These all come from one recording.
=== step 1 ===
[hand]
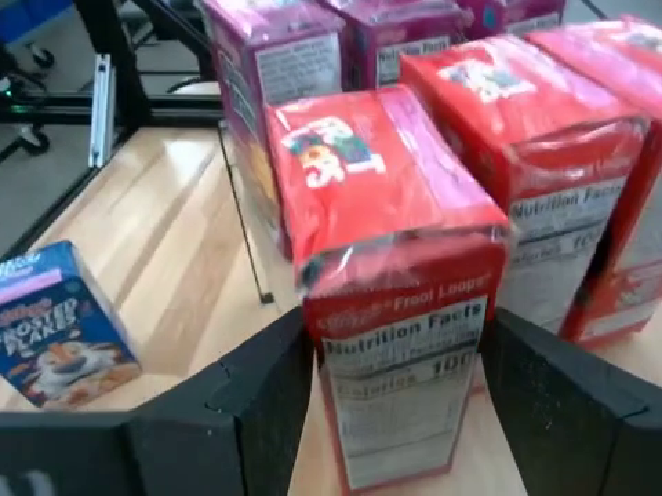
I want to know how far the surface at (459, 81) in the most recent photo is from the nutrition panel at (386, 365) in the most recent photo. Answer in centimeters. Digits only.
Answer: 9
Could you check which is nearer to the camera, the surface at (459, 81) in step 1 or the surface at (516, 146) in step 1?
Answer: surface at (516, 146) in step 1
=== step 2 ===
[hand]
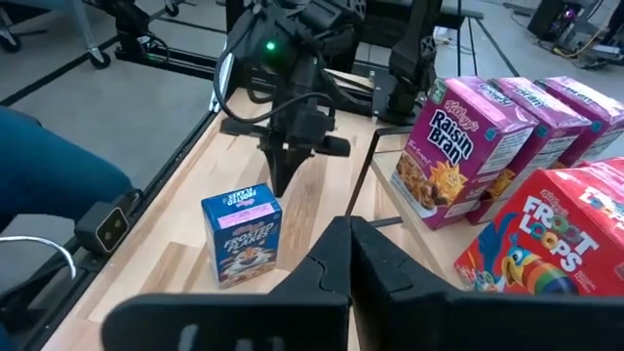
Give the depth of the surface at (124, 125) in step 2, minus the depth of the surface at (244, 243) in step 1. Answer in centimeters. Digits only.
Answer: 151
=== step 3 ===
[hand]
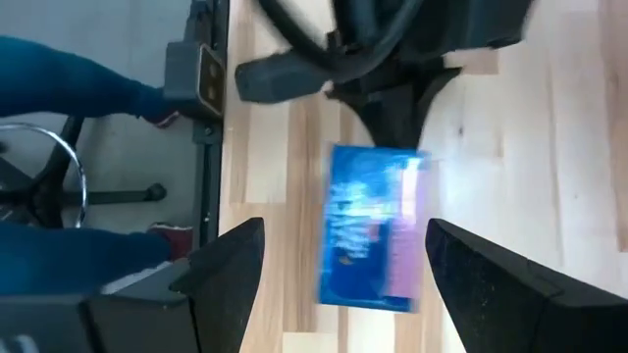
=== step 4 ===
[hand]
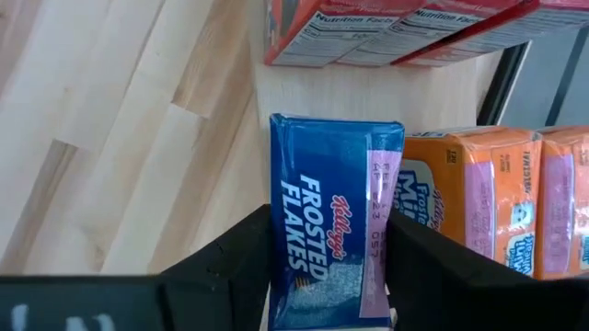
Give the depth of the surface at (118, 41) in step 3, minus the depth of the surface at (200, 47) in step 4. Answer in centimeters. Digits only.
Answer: 89
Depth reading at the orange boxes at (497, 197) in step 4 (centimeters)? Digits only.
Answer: 11
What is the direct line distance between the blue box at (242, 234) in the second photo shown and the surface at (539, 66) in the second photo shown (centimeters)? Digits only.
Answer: 428
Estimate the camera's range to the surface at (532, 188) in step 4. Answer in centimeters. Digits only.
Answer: 12
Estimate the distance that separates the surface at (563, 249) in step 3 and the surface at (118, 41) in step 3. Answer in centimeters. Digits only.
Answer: 149
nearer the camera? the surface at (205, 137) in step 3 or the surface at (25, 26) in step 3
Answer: surface at (205, 137) in step 3
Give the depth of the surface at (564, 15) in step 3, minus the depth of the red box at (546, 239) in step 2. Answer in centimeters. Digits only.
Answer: 7
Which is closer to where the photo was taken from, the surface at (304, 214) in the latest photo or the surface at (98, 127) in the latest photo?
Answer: surface at (304, 214) in the latest photo
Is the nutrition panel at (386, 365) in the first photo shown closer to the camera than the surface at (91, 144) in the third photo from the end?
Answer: Yes
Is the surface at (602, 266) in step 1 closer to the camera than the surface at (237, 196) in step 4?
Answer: Yes
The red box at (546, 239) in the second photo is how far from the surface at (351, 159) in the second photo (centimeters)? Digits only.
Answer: 42
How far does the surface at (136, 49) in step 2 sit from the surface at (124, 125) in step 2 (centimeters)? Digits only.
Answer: 150
